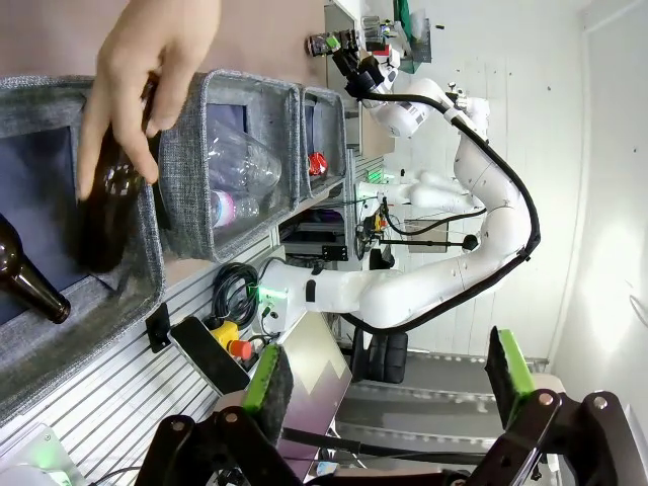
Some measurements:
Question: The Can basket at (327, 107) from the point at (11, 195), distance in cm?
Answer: 78.6 centimetres

